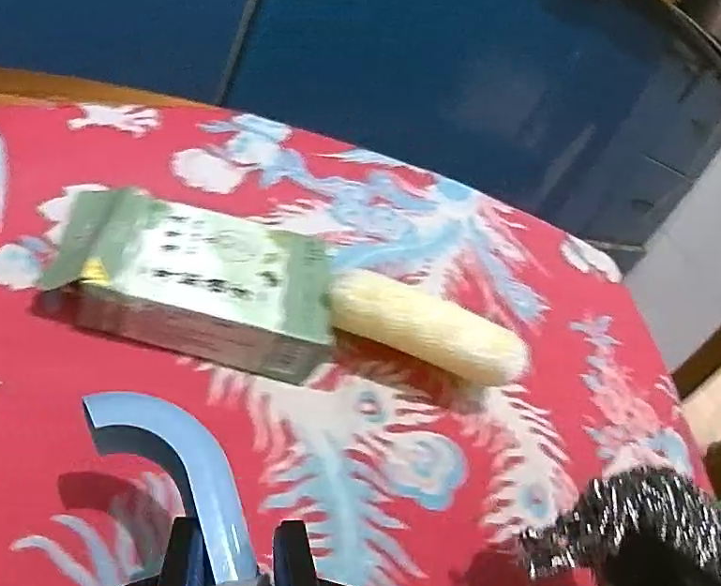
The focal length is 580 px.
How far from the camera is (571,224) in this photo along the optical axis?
1122 millimetres

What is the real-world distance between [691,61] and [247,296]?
104.8cm

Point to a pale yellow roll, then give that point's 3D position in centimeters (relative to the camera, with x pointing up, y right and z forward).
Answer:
(431,331), at (-1.4, 2.7, 21.4)

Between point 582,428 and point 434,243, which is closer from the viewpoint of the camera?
point 582,428

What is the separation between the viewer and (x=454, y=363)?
22.2 cm

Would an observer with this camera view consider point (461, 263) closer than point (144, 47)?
Yes

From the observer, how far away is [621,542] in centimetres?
14.2

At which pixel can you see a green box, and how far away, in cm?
(202,293), 18.9 cm

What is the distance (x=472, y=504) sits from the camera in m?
0.207

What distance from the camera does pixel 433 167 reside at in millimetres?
799

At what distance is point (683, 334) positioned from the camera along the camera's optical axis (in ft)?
4.504

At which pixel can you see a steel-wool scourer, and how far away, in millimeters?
(638, 518), 143 millimeters

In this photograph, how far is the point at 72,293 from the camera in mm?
189

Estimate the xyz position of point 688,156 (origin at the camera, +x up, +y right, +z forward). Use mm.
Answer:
(335, 762, 1156)

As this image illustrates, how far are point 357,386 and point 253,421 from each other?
4.8 centimetres

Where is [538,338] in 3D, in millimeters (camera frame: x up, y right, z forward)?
(-22, 98, 307)

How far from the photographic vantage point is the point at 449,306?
221 mm

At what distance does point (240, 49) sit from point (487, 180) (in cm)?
46.8

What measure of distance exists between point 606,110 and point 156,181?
0.841 meters

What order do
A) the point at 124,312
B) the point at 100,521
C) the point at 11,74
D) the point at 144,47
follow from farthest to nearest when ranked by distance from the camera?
the point at 144,47
the point at 11,74
the point at 124,312
the point at 100,521
